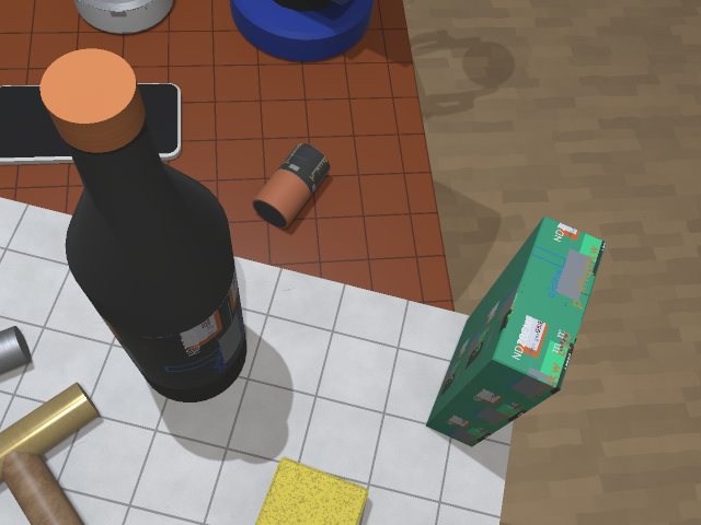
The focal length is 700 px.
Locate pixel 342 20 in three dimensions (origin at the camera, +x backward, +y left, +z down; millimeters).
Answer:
(-595, 7, -206)

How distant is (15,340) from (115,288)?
0.203 m

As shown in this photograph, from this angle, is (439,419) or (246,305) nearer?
(439,419)

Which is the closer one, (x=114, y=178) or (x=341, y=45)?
(x=114, y=178)

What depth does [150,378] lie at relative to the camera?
1.468 feet

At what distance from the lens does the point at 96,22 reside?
599 mm

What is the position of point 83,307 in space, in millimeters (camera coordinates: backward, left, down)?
(-509, 193, 33)

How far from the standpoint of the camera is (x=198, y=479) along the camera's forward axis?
0.469 m

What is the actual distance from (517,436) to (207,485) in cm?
104.3

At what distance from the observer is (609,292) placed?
1.545m

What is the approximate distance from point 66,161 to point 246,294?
0.181 m

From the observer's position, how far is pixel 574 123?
1724 millimetres

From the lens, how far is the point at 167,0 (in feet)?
1.997

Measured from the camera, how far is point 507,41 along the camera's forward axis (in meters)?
1.810

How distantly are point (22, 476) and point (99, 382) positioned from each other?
7.7 cm

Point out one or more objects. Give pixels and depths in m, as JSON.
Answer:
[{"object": "battery", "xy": [291, 185], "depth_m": 0.529}, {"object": "hammer", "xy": [14, 465], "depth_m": 0.438}, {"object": "bottle", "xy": [146, 235], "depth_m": 0.290}, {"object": "box", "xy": [519, 335], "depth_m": 0.345}]

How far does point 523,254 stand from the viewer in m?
0.391

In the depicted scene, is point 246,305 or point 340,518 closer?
point 340,518
